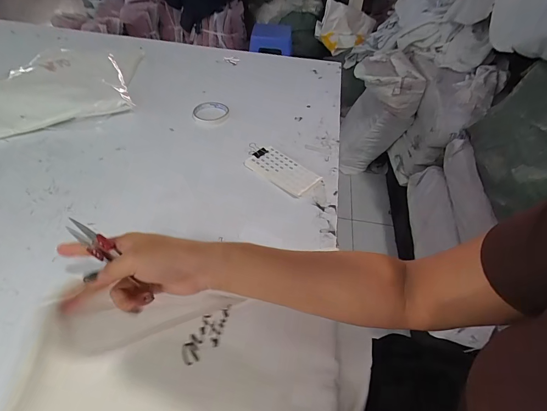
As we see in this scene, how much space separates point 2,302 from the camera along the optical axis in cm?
41.9

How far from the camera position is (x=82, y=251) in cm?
34.0

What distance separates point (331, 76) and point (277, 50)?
1354 mm

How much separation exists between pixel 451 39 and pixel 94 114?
1.60m

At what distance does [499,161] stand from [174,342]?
3.496 feet

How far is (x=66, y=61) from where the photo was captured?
789 mm

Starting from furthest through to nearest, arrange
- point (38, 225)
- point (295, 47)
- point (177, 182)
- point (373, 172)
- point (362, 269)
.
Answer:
point (295, 47)
point (373, 172)
point (177, 182)
point (38, 225)
point (362, 269)

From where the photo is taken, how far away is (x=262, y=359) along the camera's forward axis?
0.37 metres

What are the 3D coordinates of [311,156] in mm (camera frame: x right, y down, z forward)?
(82, -105, 678)

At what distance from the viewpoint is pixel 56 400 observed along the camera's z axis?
0.929 feet

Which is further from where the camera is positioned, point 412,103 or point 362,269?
point 412,103

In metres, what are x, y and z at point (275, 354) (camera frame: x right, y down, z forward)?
(0.002, 0.175, 0.374)

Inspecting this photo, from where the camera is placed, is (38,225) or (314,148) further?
(314,148)

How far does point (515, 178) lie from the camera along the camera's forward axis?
0.91 metres

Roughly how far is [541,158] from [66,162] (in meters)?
1.15

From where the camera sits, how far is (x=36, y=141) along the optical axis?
0.64m

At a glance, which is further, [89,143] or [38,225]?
[89,143]

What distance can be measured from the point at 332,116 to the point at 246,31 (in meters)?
1.66

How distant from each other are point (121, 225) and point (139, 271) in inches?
10.49

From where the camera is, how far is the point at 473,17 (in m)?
1.45

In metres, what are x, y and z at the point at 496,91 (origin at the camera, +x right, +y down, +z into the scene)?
(0.910, -0.466, 1.294)

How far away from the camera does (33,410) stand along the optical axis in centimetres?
27.3

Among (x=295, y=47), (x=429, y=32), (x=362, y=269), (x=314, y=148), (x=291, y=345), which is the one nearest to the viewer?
(x=362, y=269)
